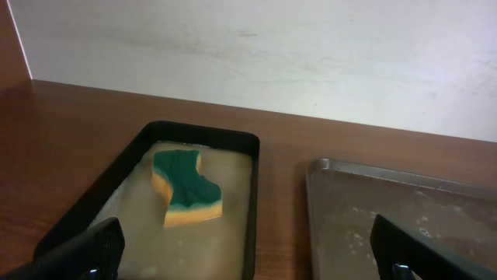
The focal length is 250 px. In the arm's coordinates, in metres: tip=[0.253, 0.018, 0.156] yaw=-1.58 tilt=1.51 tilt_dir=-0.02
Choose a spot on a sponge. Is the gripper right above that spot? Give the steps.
Sponge: pixel (190, 194)
Going straight down, the gripper lands: below the image
Offset right in the image: about -0.052 m
Offset up in the image: about 0.160 m
Image right, in the arm's axes = (cos(yaw), sin(yaw)) = (cos(-1.58), sin(-1.58)) = (-0.009, -1.000)
Image up, in the arm's axes = (-sin(yaw), cos(yaw)) = (1.000, -0.009)
Move = offset right * image right + offset up * image up = -0.052 * (-0.009, -1.000) + 0.160 * (1.000, -0.009) = (0.160, 0.051) m
New position = tip + move = (0.253, 0.018) + (0.160, 0.051) = (0.413, 0.069) m
Length of the move = sqrt(0.160^2 + 0.051^2) = 0.168 m
Lined up (within 0.02 m)? 0.168 >= 0.02, so no
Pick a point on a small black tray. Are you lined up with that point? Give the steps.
Small black tray: pixel (161, 131)
Going straight down, the gripper lands: below the image
Offset right in the image: about -0.133 m
Offset up in the image: about 0.312 m
Image right, in the arm's axes = (cos(yaw), sin(yaw)) = (cos(-1.58), sin(-1.58)) = (-0.009, -1.000)
Image up, in the arm's axes = (-sin(yaw), cos(yaw)) = (1.000, -0.009)
Move = offset right * image right + offset up * image up = -0.133 * (-0.009, -1.000) + 0.312 * (1.000, -0.009) = (0.313, 0.130) m
New position = tip + move = (0.253, 0.018) + (0.313, 0.130) = (0.566, 0.148) m
Length of the move = sqrt(0.313^2 + 0.130^2) = 0.339 m
Lined up (within 0.02 m)? 0.339 >= 0.02, so no
